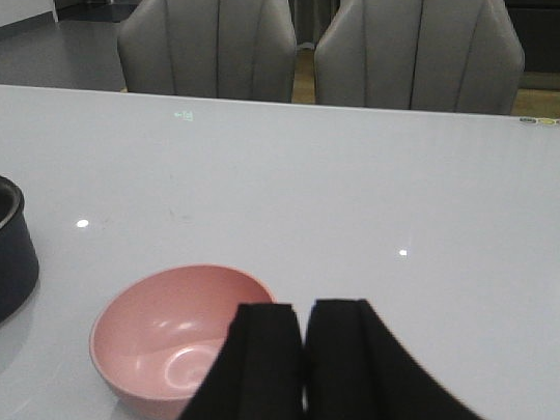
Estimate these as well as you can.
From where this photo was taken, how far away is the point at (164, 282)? Around 16.7 inches
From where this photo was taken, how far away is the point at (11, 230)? Around 17.3 inches
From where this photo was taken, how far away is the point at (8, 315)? Around 18.0 inches
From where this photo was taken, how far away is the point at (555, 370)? Around 15.9 inches
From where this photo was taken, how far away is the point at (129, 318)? Around 16.0 inches
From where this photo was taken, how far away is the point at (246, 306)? Around 4.4 inches
